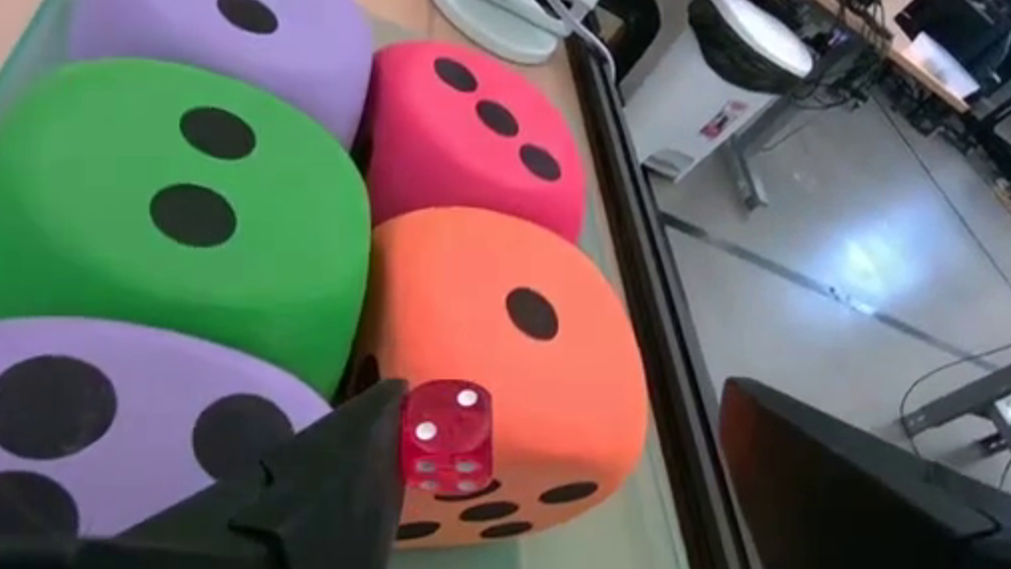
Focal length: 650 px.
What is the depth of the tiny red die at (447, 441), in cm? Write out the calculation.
True size ≈ 1.9 cm
Edge pixels: (447, 380), (447, 498)
Size in the image = 498 − 380 = 118 px
Depth = focal length × true size ÷ size in the image = 650 × 1.9 ÷ 118 = 10.5 cm
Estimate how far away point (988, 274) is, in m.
3.760
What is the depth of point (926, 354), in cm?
264.6
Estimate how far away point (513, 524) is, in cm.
19.0
